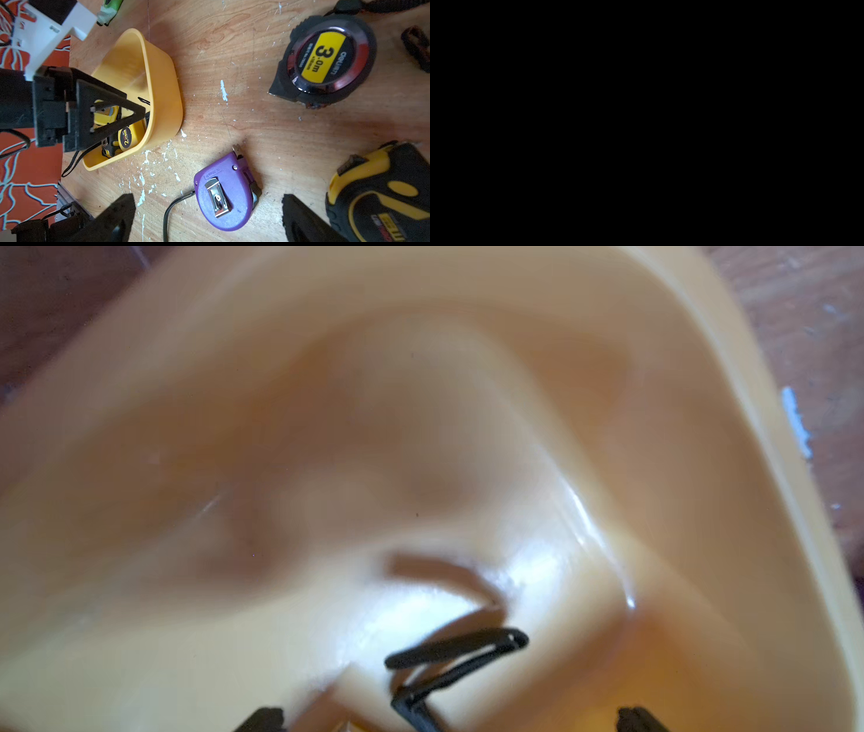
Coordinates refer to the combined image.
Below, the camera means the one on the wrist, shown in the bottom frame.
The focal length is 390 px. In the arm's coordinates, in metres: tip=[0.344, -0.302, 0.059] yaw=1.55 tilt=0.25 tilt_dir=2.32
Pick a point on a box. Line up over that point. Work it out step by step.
Box: pixel (534, 565)
Going straight down, the gripper lands at: (421, 631)
Error right in the picture ~ 0.039 m
Error up in the picture ~ 0.020 m
Picture right, in the arm's axes = (cos(yaw), sin(yaw)) = (cos(1.55), sin(1.55)) = (0.021, 1.000)
Picture up, in the arm's axes = (-sin(yaw), cos(yaw)) = (-1.000, 0.021)
Move = error right * picture right + error up * picture up = 0.039 * (0.021, 1.000) + 0.020 * (-1.000, 0.021) = (-0.019, 0.039) m
Goal = tip + move = (0.344, -0.302) + (-0.019, 0.039) = (0.325, -0.263) m
Length of the move = sqrt((-0.019)**2 + 0.039**2) = 0.043 m
Lined up already (within 0.02 m)? 0.043 >= 0.02, so no
